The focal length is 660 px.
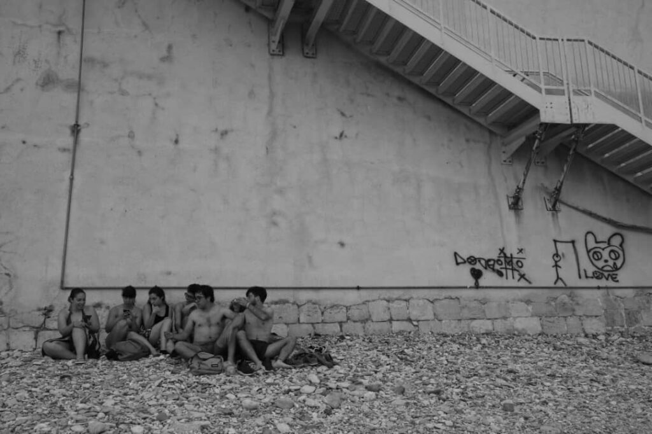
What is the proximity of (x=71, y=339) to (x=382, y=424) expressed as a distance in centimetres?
473

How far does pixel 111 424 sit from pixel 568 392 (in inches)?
224

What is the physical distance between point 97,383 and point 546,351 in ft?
22.2

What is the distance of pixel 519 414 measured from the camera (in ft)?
25.8

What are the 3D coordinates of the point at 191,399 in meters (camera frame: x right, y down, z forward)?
(-1.57, 2.13, 7.73)

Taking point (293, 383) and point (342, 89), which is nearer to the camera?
point (293, 383)

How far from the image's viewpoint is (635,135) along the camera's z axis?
11.1 metres

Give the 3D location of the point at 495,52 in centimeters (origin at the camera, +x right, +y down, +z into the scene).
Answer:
(309, -301, 1211)

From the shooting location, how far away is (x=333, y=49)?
12.2 meters

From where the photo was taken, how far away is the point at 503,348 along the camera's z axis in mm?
10625

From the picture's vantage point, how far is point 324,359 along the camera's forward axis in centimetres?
924

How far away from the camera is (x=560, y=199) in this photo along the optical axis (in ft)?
40.6

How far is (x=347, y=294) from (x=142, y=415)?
4.64m

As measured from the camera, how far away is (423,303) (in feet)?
37.1

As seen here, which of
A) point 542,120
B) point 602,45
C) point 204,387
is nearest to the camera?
point 204,387

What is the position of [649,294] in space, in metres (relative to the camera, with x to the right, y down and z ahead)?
(5.95, 1.42, 12.21)

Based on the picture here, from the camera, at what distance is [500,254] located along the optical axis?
11844 mm

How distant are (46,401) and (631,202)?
1066 cm

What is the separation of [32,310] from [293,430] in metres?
5.24

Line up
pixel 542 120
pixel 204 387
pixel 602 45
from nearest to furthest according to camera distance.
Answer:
pixel 204 387
pixel 542 120
pixel 602 45

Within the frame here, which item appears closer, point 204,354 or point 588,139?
point 204,354

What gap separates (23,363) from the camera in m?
9.15

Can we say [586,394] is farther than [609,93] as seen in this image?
No
